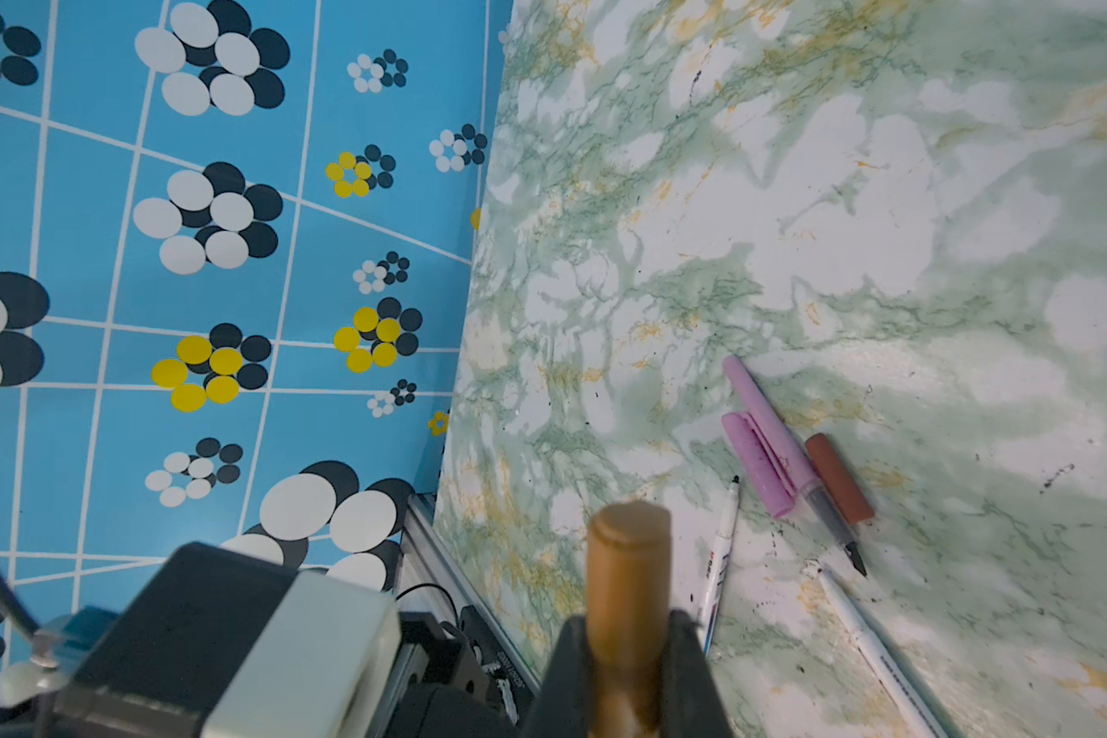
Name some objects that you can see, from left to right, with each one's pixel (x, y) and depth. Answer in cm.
white pen: [720, 555], 30.2 cm
purple marker cap: [765, 474], 28.3 cm
purple marker: [775, 462], 28.3 cm
purple marker cap: [799, 475], 26.6 cm
brown marker cap: [843, 488], 24.9 cm

